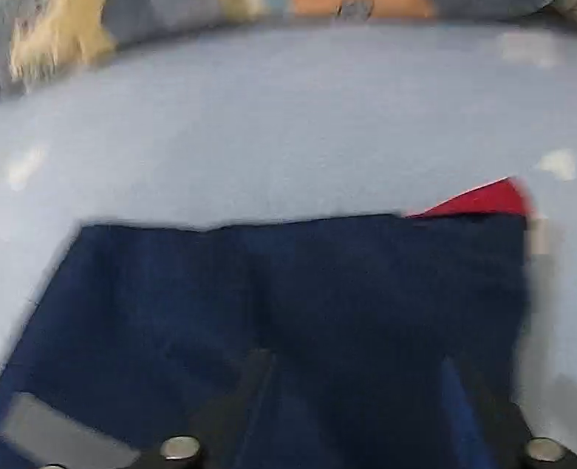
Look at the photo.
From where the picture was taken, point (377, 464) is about 0.145 metres away.
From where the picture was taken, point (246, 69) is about 0.489 metres away.
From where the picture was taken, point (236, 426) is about 0.085 metres away.
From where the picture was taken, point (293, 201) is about 0.315 metres away.
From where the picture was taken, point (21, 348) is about 0.208 metres away.
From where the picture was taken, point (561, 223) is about 0.239 metres away.
